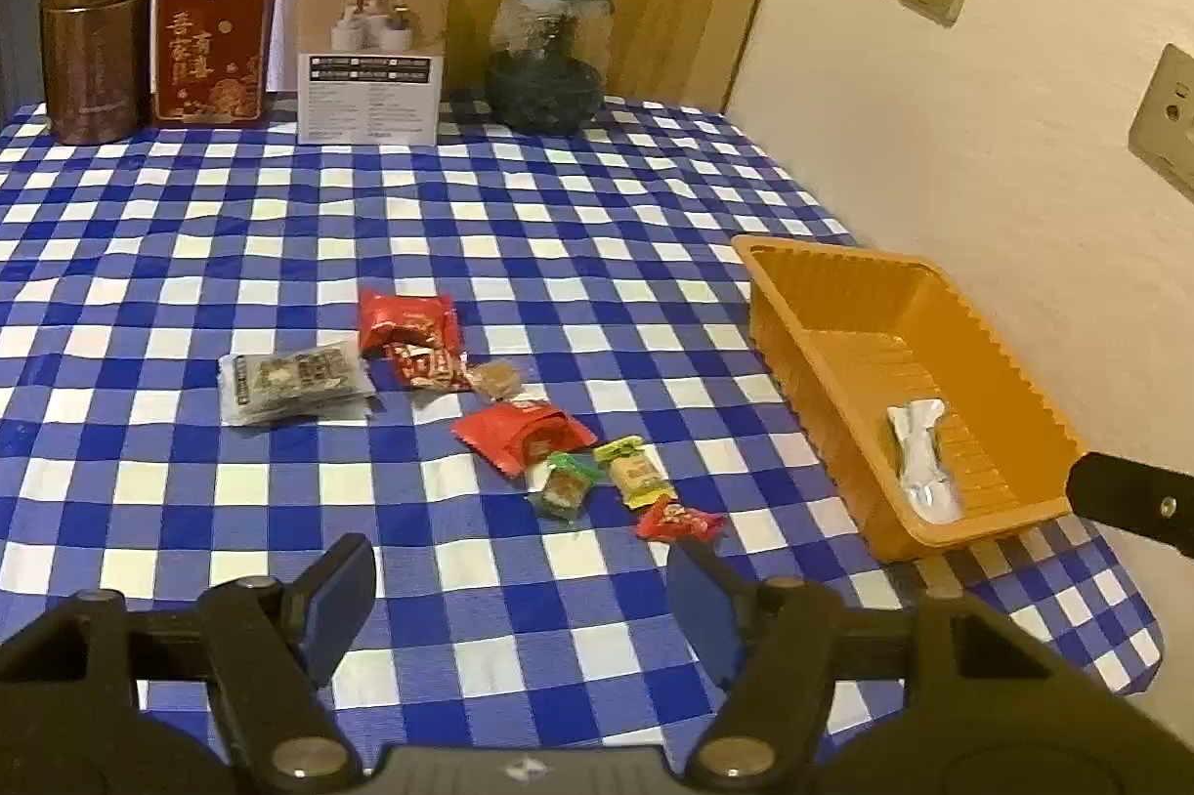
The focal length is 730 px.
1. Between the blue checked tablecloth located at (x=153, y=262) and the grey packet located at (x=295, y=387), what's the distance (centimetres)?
18.9 centimetres
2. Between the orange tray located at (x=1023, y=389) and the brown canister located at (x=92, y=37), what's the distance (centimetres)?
82.8 centimetres
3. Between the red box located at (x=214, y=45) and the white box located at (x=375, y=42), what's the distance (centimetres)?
15.6 centimetres
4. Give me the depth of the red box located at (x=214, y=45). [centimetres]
58.8 centimetres
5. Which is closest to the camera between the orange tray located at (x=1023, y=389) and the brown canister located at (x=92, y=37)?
the orange tray
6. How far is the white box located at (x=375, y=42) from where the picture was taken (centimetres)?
59.6 centimetres
